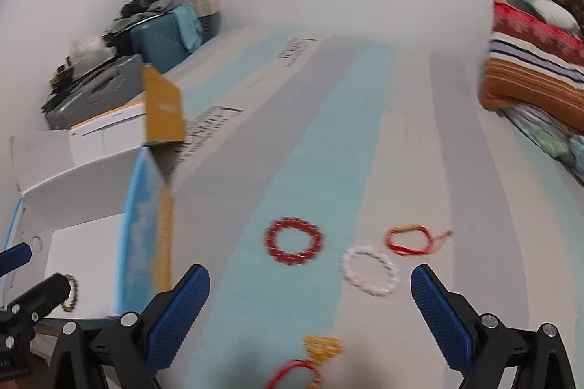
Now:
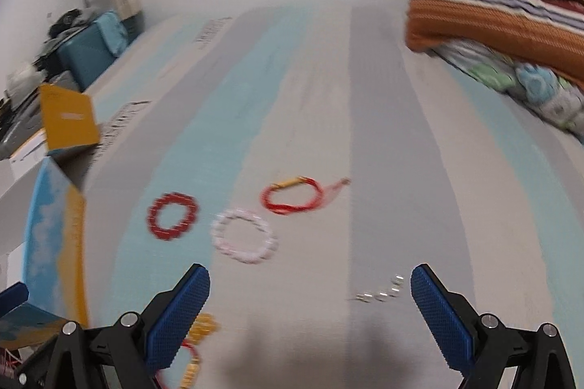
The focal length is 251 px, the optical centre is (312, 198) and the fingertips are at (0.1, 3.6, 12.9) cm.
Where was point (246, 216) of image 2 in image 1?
[373, 254]
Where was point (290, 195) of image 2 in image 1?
[407, 239]
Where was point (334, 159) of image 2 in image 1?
[439, 211]
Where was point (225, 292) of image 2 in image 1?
[353, 320]
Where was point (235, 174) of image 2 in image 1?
[356, 211]
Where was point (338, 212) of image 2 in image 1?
[444, 259]
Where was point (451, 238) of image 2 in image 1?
[518, 289]
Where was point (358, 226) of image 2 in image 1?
[458, 273]
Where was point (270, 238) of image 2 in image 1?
[396, 276]
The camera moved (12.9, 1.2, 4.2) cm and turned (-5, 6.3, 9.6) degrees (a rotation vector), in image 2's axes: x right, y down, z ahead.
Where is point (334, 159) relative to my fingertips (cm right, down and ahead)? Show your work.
In image 1: (439, 211)
Lens distortion: too large to triangulate
Estimated depth ≈ 34.3 cm
Right of the camera = (x - centre x) * depth / focal length = (334 - 312) * 34.3 / 251 = 3.0 cm
Down from the camera = (y - centre y) * depth / focal length = (159 - 198) * 34.3 / 251 = -5.3 cm
Offset = (right, down, depth) - fingertips = (3.0, -5.3, 34.3) - (0.1, 3.6, 12.9) = (2.9, -8.9, 21.4) cm
Between the fingers? no
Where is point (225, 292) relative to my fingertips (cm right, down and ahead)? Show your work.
In image 1: (353, 320)
Lens distortion: too large to triangulate
Estimated depth ≈ 23.5 cm
Right of the camera ≈ -9.0 cm
Down from the camera ≈ 9.8 cm
Offset = (right, down, depth) - fingertips = (-9.0, 9.8, 23.5) - (0.1, 3.6, 12.9) = (-9.1, 6.2, 10.6) cm
Between the fingers? no
